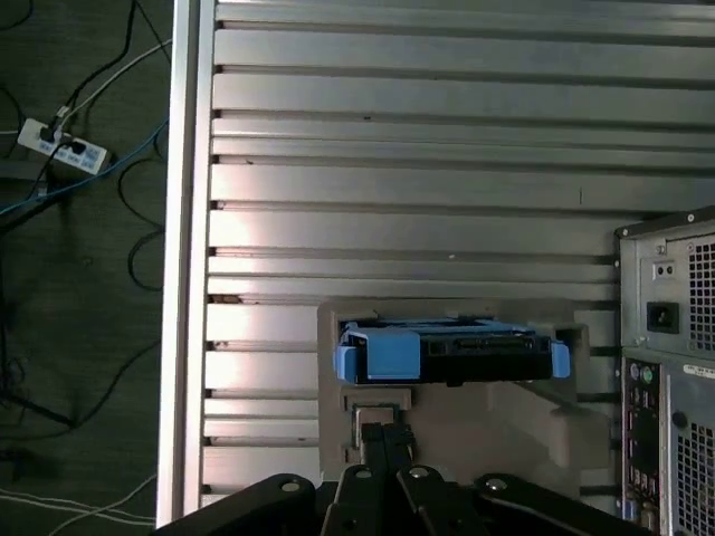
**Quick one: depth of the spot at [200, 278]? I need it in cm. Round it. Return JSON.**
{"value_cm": 38}

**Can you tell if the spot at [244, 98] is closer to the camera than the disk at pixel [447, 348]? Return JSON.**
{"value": false}

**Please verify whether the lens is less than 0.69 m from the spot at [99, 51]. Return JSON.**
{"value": false}

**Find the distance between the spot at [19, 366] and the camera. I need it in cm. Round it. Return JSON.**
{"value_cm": 117}

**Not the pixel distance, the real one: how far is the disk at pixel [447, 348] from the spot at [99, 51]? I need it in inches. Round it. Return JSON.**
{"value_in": 56}

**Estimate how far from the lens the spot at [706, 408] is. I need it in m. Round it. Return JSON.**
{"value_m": 0.28}

